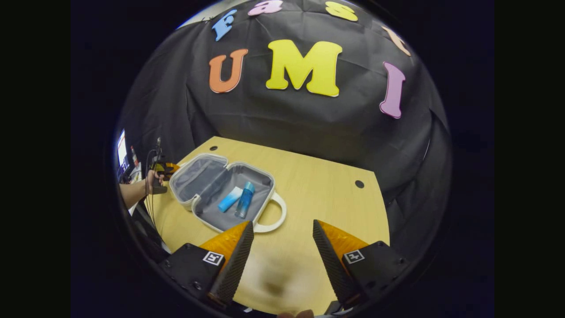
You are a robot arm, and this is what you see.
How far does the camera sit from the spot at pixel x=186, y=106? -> 62.9 centimetres
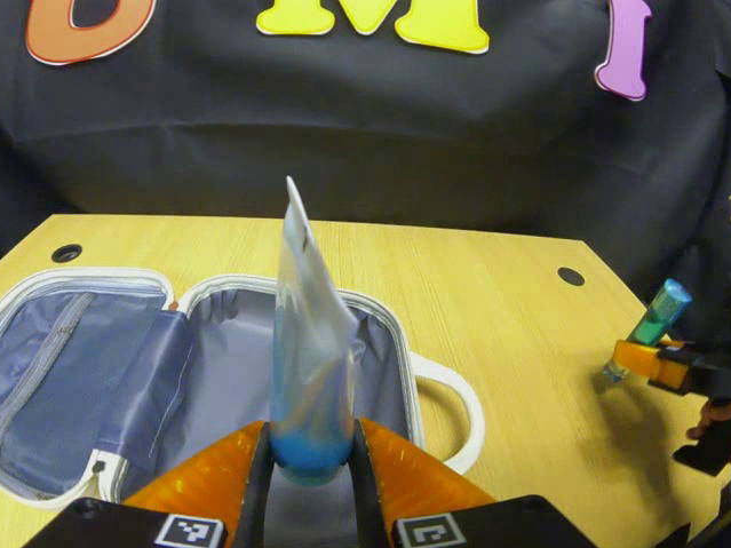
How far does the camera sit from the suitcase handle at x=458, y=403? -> 31.5 centimetres
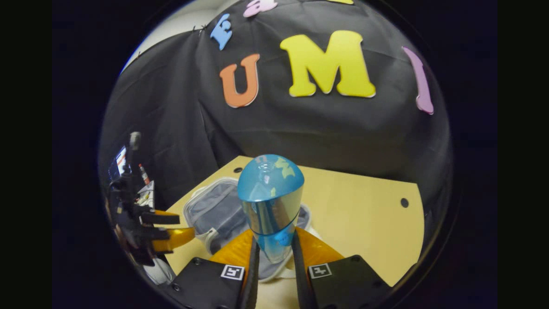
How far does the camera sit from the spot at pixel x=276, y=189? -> 6.7 centimetres
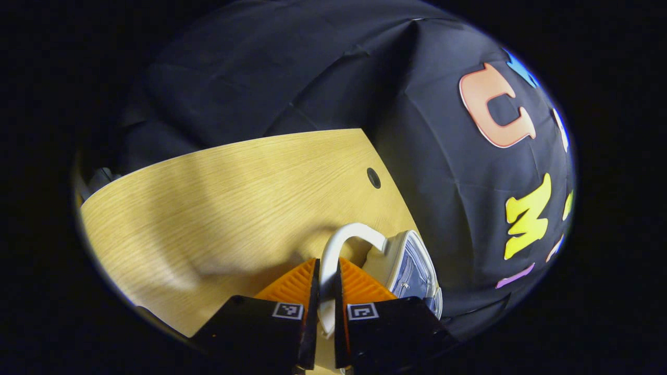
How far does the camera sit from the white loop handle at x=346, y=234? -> 13.3 centimetres
